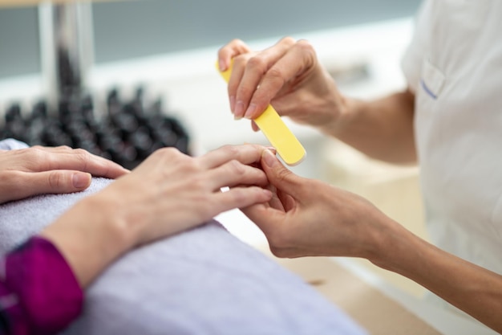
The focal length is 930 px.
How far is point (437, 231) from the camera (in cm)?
101.5
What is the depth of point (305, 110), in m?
0.988
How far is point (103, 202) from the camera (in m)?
0.664
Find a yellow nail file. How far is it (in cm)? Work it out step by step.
Position in the image: (276, 132)
Edges: (217, 62), (301, 161)
Span in the image = √((301 − 217)² + (161 − 62)²) = 130 px
Physical span ≈ 11.5 cm
Distance from the camera = focal length × physical span ÷ span in the image = 930 × 11.5 ÷ 130 = 82.3 cm
